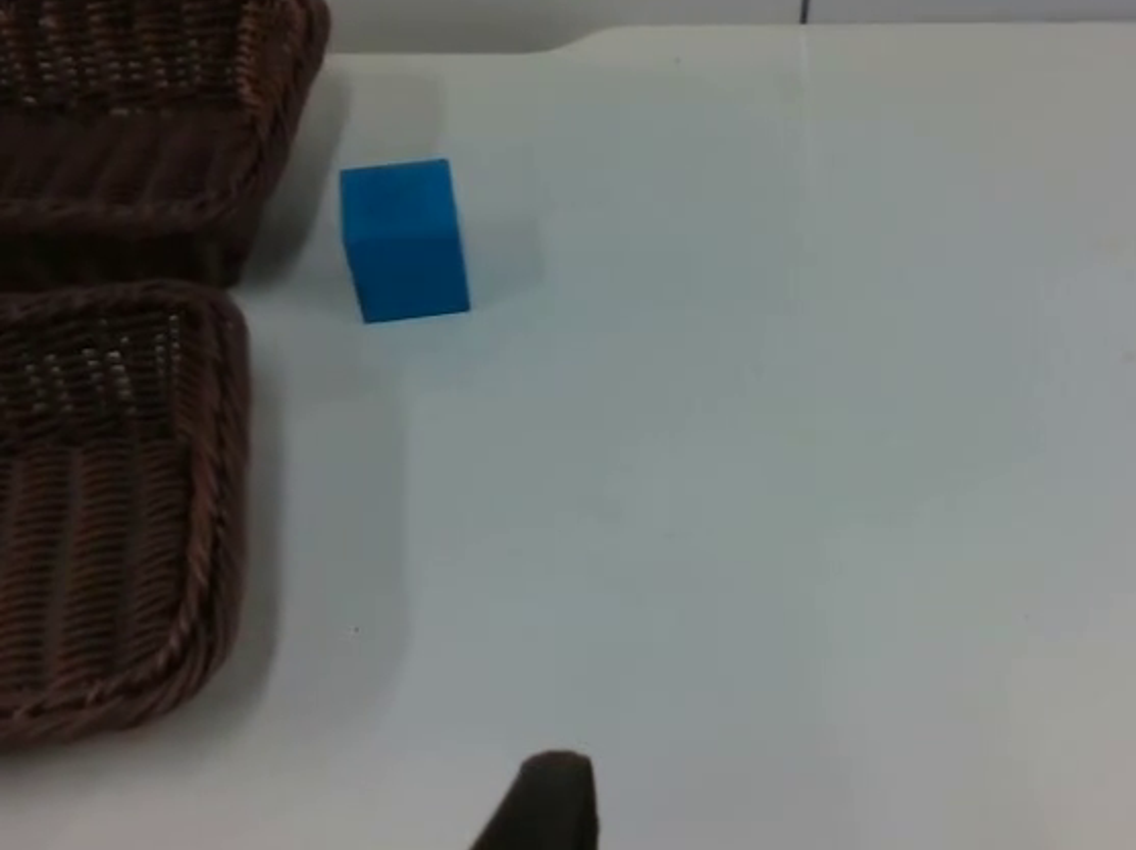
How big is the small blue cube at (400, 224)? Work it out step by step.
Actual size ≈ 6.8 cm
Edge pixels: (393, 163), (412, 317)
Size in pixels = √((412 − 393)² + (317 − 163)²) = 155 px
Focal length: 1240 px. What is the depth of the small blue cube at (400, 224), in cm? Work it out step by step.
Depth = focal length × actual size / size in pixels = 1240 × 6.8 / 155 = 54.4 cm
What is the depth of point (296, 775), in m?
0.422
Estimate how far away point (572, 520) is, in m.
0.491
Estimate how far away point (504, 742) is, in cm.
42.8
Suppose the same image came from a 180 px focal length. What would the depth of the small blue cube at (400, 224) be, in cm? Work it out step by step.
Depth = focal length × actual size / size in pixels = 180 × 6.8 / 155 = 7.9 cm
